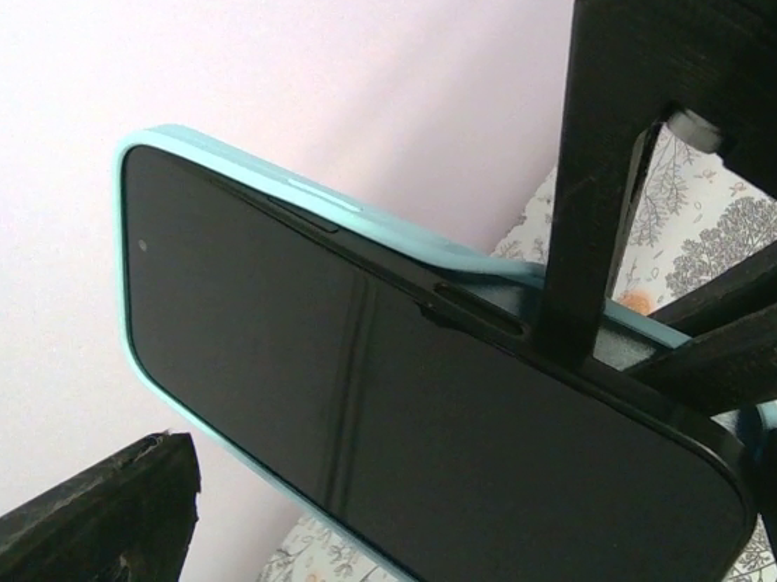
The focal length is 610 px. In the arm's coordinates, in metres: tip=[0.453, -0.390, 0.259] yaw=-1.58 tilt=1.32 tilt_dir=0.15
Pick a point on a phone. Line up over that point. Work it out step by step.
Phone: at (498, 466)
Going straight down, the gripper lands at: (545, 520)
Offset right in the picture ≈ -0.005 m
Offset up in the picture ≈ 0.008 m
Picture right, in the arm's axes = (cos(yaw), sin(yaw)) = (cos(-1.58), sin(-1.58)) = (-0.009, -1.000)
Picture up, in the arm's axes = (-sin(yaw), cos(yaw)) = (1.000, -0.009)
Move = offset right × picture right + offset up × picture up = -0.005 × (-0.009, -1.000) + 0.008 × (1.000, -0.009) = (0.008, 0.005) m
New position = tip + move = (0.453, -0.390) + (0.008, 0.005) = (0.461, -0.385) m
Distance to move = √(0.008² + 0.005²) = 0.009 m
Already lined up (within 0.02 m)? 0.009 < 0.02, so yes
